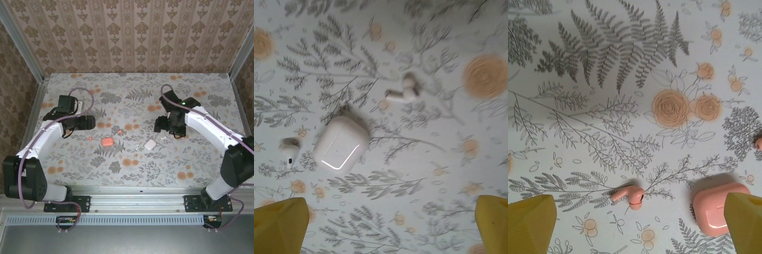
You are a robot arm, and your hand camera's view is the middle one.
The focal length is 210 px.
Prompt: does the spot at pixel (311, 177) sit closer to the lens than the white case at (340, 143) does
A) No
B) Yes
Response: A

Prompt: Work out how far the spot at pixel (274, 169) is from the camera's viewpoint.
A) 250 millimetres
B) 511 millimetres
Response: A

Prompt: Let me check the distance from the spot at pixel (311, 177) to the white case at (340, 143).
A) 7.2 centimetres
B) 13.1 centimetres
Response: A

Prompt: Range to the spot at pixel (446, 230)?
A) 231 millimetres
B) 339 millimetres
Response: A

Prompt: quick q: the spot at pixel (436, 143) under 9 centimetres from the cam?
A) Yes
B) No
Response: B

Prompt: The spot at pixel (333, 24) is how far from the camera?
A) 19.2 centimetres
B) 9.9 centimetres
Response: A

